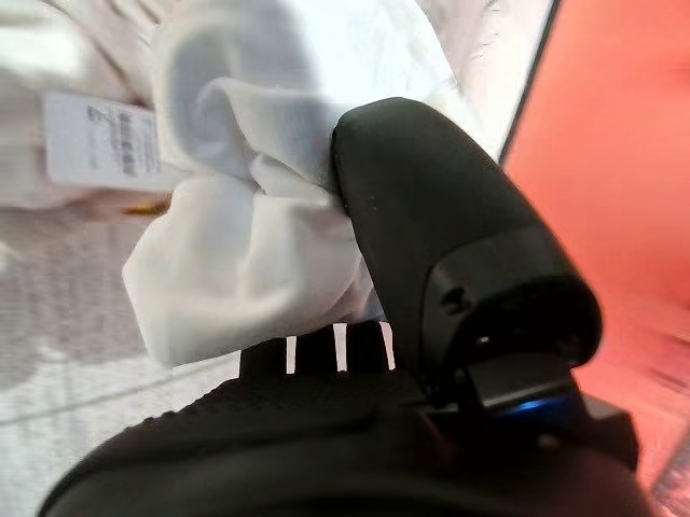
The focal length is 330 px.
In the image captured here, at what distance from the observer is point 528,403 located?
4.6 centimetres

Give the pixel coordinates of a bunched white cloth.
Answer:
(248,260)
